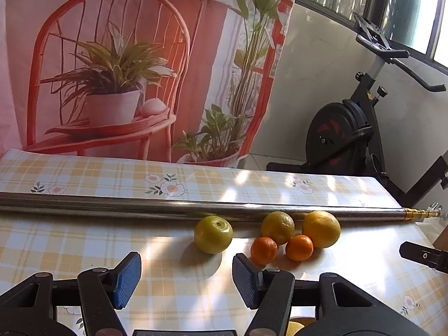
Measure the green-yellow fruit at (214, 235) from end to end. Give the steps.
True span ≈ 4.6 cm
Edge pixels: (195, 226), (230, 243)
Span in pixels = √((230 − 195)² + (243 − 226)²) = 39 px
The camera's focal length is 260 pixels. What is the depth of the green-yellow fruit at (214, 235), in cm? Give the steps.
Depth = focal length × true span ÷ span in pixels = 260 × 4.6 ÷ 39 = 30.7 cm
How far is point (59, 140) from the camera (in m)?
0.529
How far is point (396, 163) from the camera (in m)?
1.031
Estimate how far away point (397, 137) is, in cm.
102.0
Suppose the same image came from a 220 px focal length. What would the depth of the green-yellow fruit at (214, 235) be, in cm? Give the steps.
Depth = focal length × true span ÷ span in pixels = 220 × 4.6 ÷ 39 = 25.9 cm
